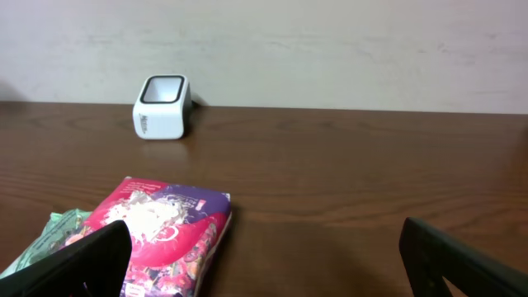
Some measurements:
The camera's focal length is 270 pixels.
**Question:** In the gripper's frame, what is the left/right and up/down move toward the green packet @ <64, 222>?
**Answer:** To line the gripper up with the green packet @ <64, 222> in its own frame, it should move 20.4 centimetres to the left and 11.3 centimetres down.

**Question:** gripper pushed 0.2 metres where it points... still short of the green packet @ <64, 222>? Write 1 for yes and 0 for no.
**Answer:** 0

